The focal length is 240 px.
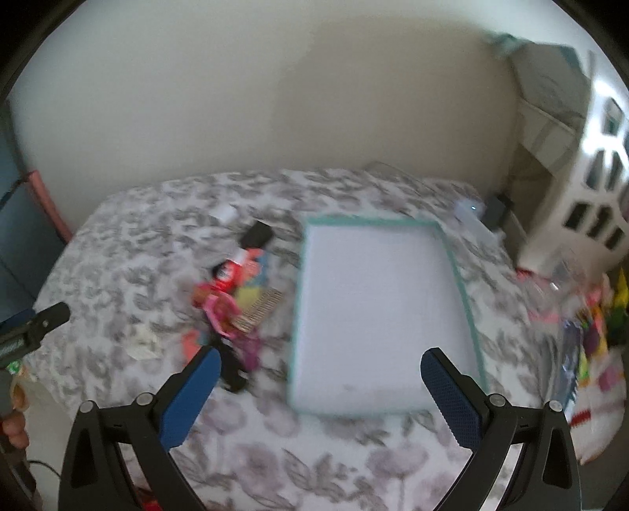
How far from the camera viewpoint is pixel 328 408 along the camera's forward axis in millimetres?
246

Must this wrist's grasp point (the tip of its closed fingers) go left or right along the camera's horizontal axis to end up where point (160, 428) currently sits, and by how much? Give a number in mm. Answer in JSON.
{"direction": "left", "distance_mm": 50}

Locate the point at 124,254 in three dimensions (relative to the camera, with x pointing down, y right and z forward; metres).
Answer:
(-0.053, -0.459, 0.436)

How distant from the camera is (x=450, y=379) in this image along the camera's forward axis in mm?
75

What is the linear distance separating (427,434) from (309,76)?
2.185ft

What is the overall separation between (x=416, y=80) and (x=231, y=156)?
1.658 feet

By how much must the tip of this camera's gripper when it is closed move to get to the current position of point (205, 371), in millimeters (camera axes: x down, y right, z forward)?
(2, -48, -43)

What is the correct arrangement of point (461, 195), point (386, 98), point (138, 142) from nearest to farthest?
point (386, 98) → point (461, 195) → point (138, 142)

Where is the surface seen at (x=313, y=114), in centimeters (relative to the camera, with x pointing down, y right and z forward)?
(-37.7, -1.1, 47.3)

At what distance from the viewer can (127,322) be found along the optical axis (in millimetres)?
325

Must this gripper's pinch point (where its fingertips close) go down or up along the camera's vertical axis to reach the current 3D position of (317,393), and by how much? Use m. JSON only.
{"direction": "down", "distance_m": 0.097}

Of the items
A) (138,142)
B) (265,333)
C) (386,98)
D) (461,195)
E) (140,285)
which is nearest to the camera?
(265,333)

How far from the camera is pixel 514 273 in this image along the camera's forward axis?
13.25 inches

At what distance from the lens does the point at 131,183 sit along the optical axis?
64.6 centimetres

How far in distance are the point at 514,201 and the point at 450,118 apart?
29.3 centimetres

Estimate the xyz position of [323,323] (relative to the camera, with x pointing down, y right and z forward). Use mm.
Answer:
(60, 6, 310)

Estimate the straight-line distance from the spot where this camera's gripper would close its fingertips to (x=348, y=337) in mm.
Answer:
176

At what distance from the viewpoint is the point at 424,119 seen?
0.43 m

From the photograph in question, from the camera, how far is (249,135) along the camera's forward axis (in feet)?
1.72

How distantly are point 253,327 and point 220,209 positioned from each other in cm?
27.0

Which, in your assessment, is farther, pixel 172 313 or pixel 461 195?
pixel 461 195

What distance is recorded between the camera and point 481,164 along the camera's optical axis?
1.560ft

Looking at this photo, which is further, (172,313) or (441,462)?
(172,313)

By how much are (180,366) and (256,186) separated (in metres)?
0.42

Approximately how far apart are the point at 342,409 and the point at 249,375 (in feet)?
0.39

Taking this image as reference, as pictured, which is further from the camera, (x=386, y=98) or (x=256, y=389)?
(x=386, y=98)

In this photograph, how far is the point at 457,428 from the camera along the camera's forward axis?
0.07 meters
